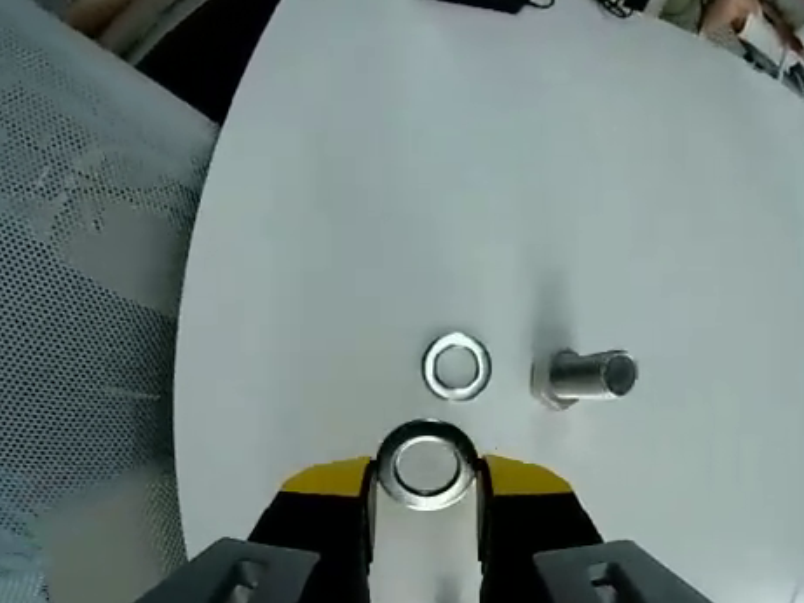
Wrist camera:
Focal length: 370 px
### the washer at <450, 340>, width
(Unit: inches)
1.4 inches

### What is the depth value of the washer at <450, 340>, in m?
The depth is 0.193 meters.

